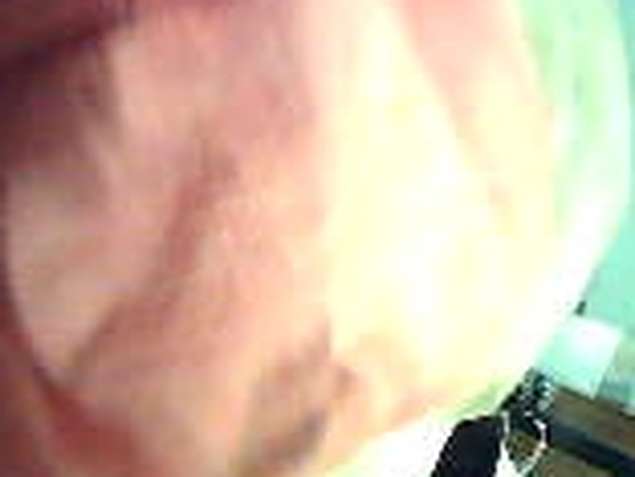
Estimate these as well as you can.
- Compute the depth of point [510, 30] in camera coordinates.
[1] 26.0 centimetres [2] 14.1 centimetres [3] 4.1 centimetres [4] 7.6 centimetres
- 2
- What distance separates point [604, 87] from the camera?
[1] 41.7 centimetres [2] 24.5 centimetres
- 2
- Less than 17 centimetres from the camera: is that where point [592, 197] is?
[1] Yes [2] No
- 2
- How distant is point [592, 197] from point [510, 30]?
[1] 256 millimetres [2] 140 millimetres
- 1
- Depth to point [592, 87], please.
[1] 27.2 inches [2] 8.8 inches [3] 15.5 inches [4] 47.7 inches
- 2
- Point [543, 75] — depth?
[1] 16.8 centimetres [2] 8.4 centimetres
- 1
